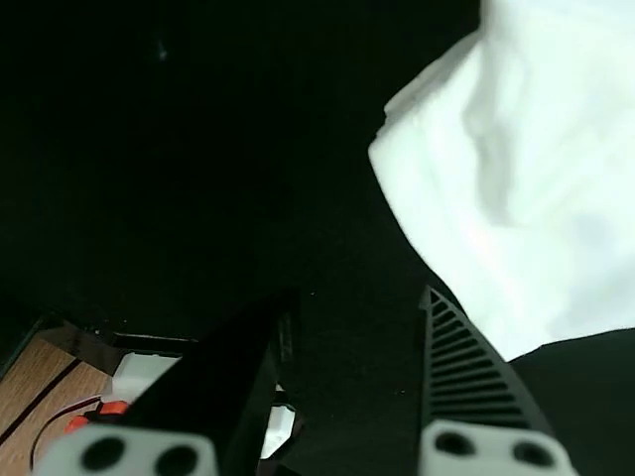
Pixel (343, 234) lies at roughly 15.7 centimeters from the camera.
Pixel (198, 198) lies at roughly 15.6 centimeters from the camera.
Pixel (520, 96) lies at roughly 11.2 centimeters from the camera.
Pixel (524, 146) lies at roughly 12.0 centimeters from the camera.
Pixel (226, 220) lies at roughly 16.1 centimeters from the camera.
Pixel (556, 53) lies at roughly 10.5 centimeters from the camera.
